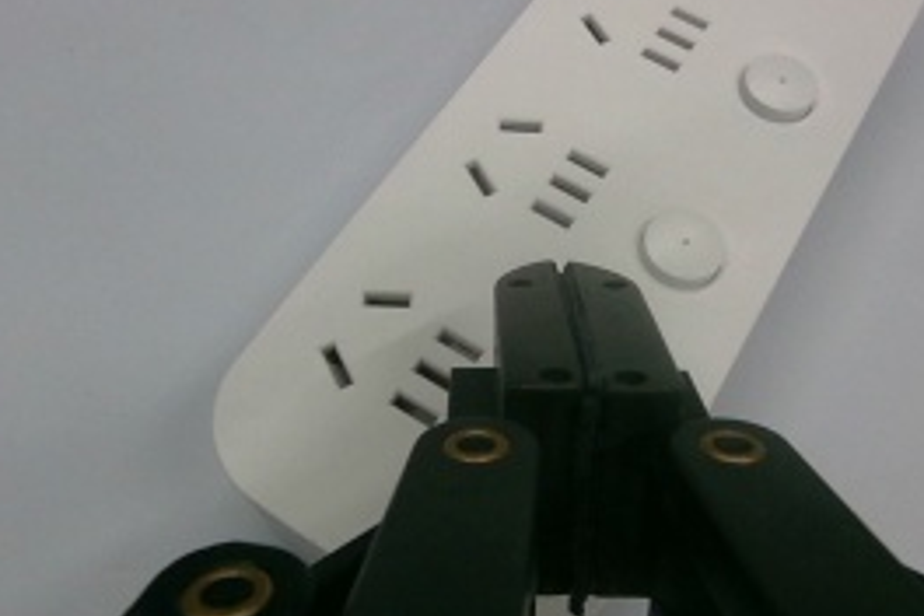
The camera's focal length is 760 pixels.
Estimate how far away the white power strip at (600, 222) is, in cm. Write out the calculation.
Real size ~ 6.9 cm
Opposite edges: (454, 101), (742, 340)
Apparent size = sqrt((742 - 454)**2 + (340 - 101)**2) = 374 px
Depth = focal length * real size / apparent size = 760 * 6.9 / 374 = 14.0 cm
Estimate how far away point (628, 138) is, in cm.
14.3
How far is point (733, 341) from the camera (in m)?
0.128
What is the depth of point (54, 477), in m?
0.143
